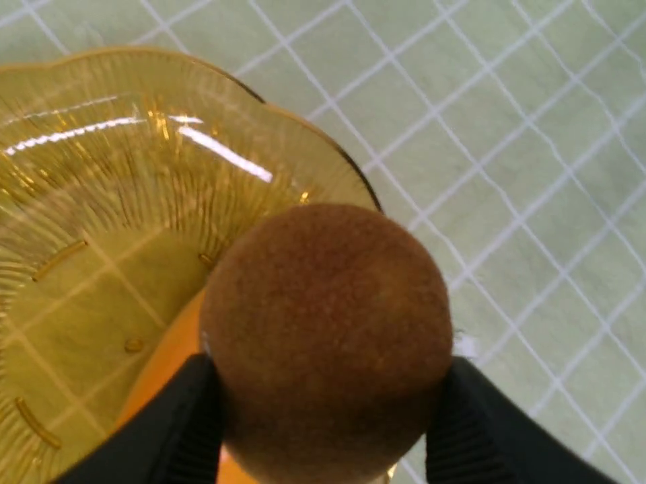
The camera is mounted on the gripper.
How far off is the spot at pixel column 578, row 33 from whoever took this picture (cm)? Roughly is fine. It's roughly 39 centimeters from the lens.
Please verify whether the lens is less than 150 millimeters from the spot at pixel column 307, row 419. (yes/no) Yes
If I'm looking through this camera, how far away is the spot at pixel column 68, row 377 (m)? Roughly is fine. 0.26 meters.
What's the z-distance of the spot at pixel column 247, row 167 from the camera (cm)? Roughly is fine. 29 centimeters.
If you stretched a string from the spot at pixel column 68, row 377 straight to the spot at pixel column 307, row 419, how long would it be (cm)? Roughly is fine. It's about 19 centimeters.
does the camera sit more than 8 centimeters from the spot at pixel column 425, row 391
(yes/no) Yes
